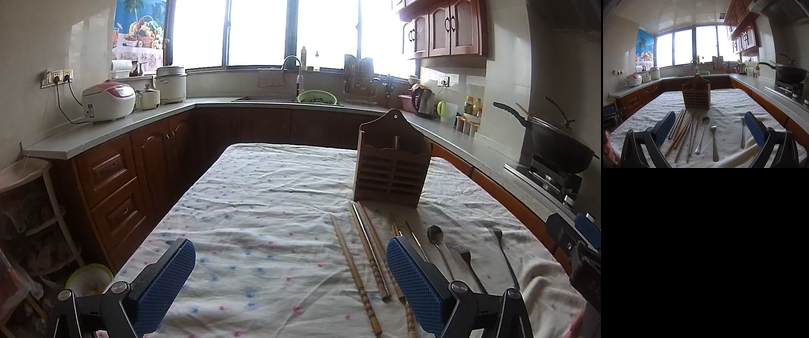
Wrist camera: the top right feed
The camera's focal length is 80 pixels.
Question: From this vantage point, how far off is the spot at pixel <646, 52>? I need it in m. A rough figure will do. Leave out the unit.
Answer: 1.79

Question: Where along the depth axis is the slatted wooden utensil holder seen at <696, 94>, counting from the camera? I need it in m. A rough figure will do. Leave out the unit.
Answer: 0.43

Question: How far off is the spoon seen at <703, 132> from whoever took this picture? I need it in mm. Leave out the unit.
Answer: 261

